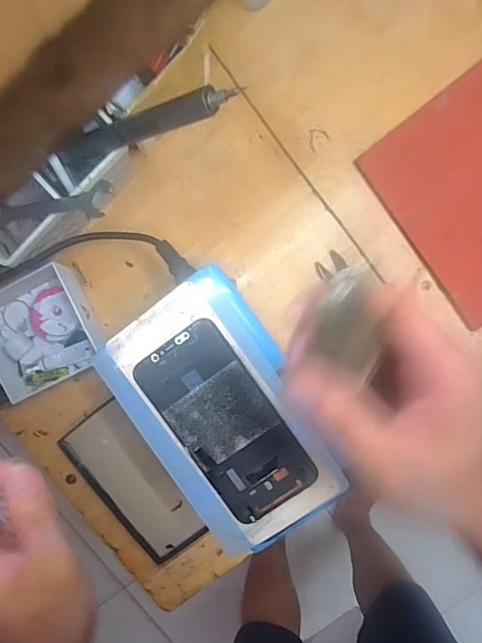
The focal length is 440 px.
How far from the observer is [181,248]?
0.45 m

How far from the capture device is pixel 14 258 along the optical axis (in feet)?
1.21

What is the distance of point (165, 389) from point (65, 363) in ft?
0.59

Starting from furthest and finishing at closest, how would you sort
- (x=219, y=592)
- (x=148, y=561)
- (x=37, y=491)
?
(x=219, y=592), (x=148, y=561), (x=37, y=491)

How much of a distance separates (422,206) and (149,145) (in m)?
0.27

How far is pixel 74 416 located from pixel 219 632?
103.5 centimetres

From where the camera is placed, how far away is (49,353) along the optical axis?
44.0 cm

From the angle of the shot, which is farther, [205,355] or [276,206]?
[276,206]

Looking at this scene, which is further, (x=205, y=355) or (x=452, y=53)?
(x=452, y=53)

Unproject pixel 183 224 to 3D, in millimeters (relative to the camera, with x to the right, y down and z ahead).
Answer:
(-60, -94, 452)

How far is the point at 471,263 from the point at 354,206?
0.13m

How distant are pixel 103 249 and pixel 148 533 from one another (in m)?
0.30

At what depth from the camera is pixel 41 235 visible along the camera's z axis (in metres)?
0.37

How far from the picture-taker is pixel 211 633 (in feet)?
3.65

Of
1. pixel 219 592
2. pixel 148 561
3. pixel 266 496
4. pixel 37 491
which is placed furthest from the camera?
pixel 219 592

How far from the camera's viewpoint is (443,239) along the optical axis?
455mm

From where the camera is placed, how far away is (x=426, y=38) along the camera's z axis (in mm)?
454

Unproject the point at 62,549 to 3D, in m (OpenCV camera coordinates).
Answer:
(-0.097, 0.124, 0.213)

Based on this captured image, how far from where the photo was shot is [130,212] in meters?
0.45

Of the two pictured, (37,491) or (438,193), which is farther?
(438,193)

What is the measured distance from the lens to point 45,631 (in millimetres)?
198

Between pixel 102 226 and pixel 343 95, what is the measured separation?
0.848 ft

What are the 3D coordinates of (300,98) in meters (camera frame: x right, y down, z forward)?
(0.053, -0.205, 0.457)
